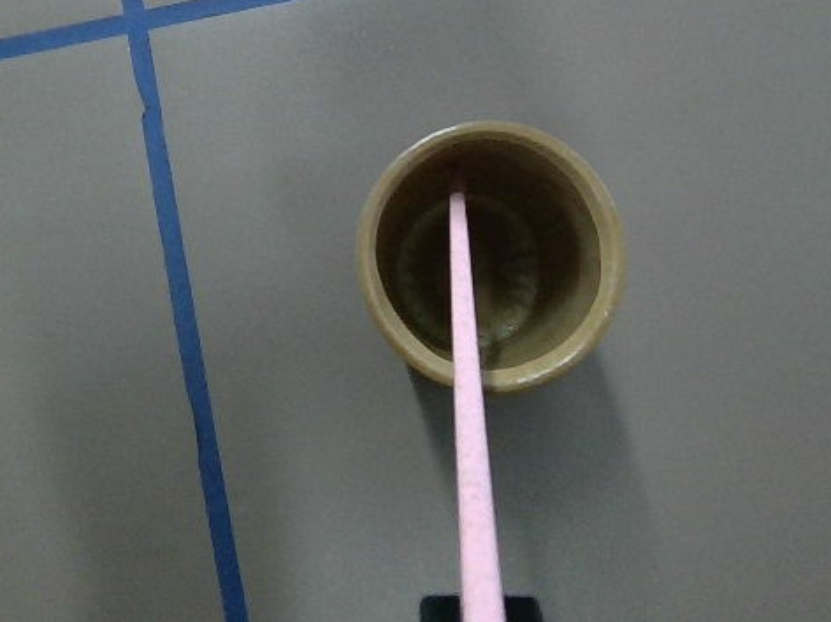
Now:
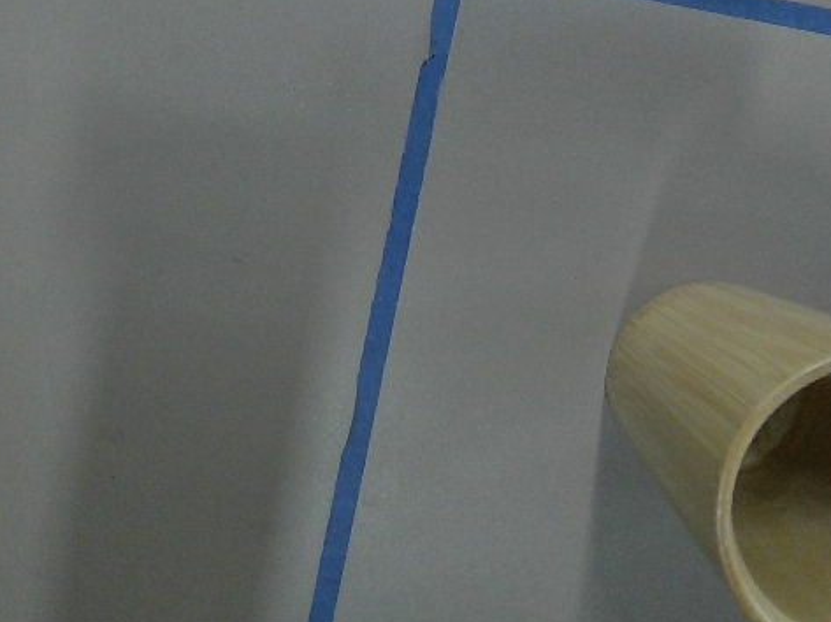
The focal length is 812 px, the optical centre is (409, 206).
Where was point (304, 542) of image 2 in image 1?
[195, 554]
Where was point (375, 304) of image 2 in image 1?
[177, 323]
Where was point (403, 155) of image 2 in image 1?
[153, 193]
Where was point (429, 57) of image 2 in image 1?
[145, 110]
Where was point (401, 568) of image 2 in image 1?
[287, 541]
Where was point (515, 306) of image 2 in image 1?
[292, 276]
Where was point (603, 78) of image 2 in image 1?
[286, 70]
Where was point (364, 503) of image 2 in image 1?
[233, 497]
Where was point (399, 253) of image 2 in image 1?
[181, 273]
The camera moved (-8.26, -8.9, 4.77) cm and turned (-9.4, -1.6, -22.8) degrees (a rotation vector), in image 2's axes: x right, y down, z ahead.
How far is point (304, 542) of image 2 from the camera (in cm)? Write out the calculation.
Match in image 1: (195, 554)
Lens distortion: small
Corrected for the turn = (195, 554) rotated by (9.4, 1.6, 22.8) degrees = (141, 309)
Disparity in y = 309 − 542 = -233 px
Pixels from centre = 309 − 206 = 103 px
Depth = (focal length × move down − pixels from centre × move ahead) ÷ disparity = (812 × (-8.9) − 103 × 4.77) ÷ (-233) = (-7226.8 − 491.31) ÷ (-233) = -7718.11 ÷ (-233) = 33.1 cm
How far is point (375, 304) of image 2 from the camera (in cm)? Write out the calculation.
Match in image 1: (177, 323)
Lens distortion: small
Corrected for the turn = (177, 323) rotated by (9.4, 1.6, 22.8) degrees = (200, 99)
Disparity in y = 99 − 304 = -205 px
Pixels from centre = 99 − 206 = -107 px
Depth = (focal length × move down − pixels from centre × move ahead) ÷ disparity = (812 × (-8.9) − (-107) × 4.77) ÷ (-205) = (-7226.8 − (-510.39)) ÷ (-205) = -6716.41 ÷ (-205) = 32.8 cm
